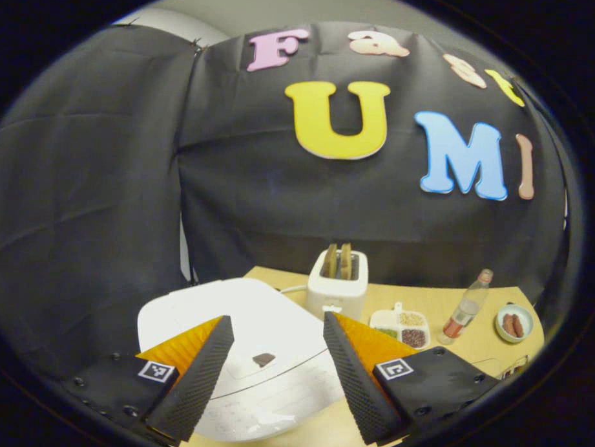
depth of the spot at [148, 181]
It's about 26.4 in away.
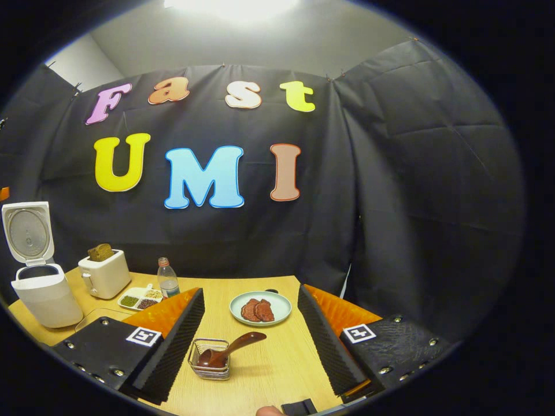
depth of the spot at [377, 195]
It's about 30.2 in away.
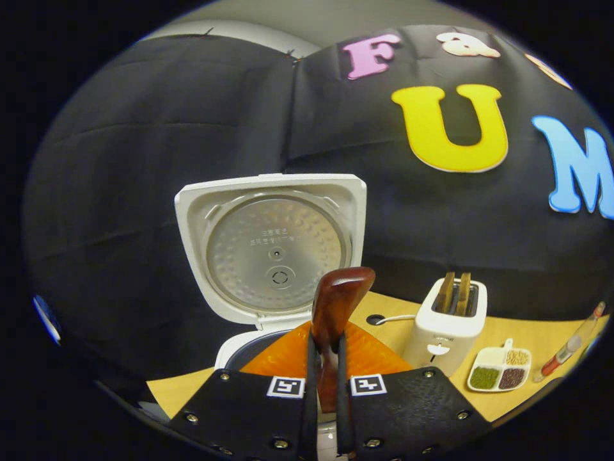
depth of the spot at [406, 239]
It's about 21.3 in away.
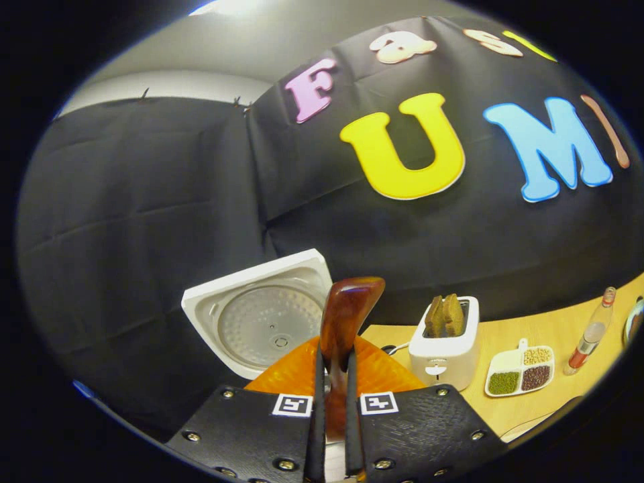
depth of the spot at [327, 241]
It's about 28.6 in away.
